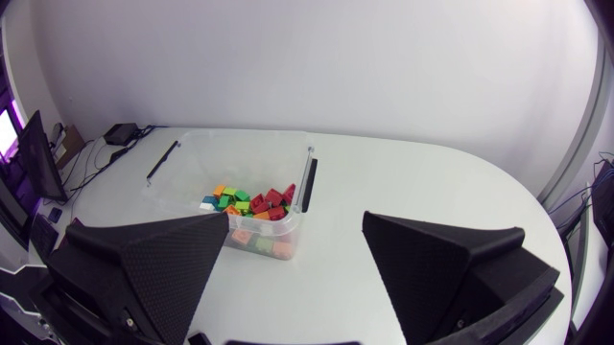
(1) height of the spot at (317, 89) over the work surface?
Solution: 14.0 cm.
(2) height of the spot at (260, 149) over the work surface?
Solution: 14.2 cm.
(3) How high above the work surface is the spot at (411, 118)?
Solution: 7.0 cm.
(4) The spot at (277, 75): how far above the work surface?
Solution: 18.6 cm.
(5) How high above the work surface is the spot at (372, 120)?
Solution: 4.8 cm.
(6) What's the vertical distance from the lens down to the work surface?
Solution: 39.2 cm.
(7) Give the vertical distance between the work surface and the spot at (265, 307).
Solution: 0.0 cm.
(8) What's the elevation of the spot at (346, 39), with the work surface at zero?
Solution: 28.7 cm.
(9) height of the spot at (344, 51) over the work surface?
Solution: 25.4 cm.
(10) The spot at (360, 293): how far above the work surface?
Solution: 0.0 cm.
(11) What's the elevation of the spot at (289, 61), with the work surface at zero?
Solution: 22.8 cm.
